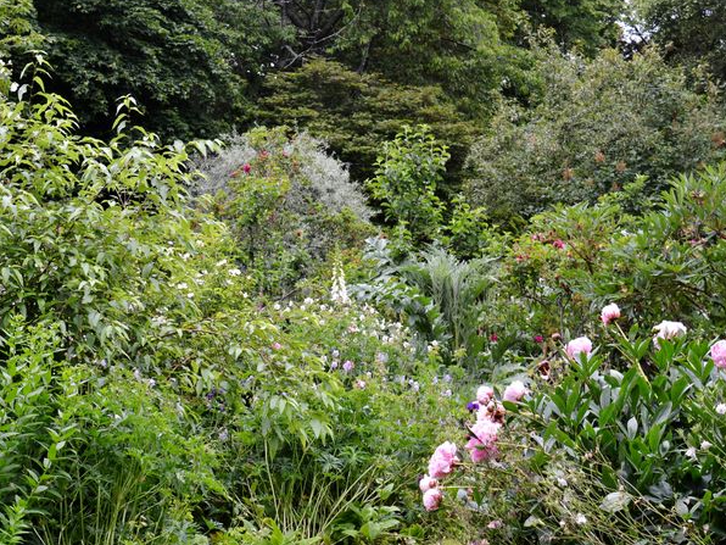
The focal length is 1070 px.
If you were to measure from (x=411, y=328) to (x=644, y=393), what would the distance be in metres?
6.26

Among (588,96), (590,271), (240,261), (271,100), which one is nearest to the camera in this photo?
(590,271)

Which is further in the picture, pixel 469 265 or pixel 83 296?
pixel 469 265

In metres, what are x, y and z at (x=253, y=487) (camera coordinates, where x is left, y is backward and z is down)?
(0.63, -6.09, 1.24)

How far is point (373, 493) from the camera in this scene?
659 cm

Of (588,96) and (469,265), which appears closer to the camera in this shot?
(469,265)

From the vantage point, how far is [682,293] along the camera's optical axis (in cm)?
784

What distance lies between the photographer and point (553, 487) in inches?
127

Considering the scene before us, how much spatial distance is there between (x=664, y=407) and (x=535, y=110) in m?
16.2

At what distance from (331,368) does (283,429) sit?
4.79 ft

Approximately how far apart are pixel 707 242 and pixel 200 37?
13.7m

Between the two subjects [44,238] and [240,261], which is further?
[240,261]

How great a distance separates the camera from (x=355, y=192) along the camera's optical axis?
16.7 meters

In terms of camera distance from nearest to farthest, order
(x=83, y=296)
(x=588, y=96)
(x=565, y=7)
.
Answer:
1. (x=83, y=296)
2. (x=588, y=96)
3. (x=565, y=7)

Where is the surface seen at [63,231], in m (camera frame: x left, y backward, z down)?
(1.37, -4.82, -0.19)

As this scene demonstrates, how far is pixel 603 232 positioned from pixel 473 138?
12.8m

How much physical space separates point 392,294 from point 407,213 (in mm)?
4342

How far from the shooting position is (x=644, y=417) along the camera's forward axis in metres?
3.48

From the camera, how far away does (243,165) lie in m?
15.2

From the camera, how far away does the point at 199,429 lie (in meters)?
5.61

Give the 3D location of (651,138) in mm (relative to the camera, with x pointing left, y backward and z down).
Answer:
(-3826, -15000, -1768)

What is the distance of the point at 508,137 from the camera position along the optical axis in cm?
1690

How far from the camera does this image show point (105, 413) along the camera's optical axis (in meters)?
4.36
